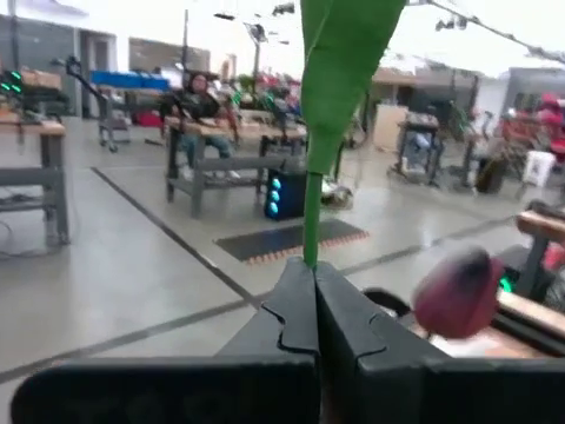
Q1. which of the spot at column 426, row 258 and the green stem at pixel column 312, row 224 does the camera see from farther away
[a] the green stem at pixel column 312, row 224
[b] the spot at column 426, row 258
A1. b

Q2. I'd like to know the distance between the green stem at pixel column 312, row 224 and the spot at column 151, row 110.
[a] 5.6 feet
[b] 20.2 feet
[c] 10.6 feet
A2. b

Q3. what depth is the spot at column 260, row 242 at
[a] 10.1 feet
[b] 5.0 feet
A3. a

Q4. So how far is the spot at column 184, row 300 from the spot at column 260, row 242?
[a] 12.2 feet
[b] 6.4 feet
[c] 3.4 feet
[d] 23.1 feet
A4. c

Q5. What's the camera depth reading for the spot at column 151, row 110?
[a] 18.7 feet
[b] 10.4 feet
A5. a

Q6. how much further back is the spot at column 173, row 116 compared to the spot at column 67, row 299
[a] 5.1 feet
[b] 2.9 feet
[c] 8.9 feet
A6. a

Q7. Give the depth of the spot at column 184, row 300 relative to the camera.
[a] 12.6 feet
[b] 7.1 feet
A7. b

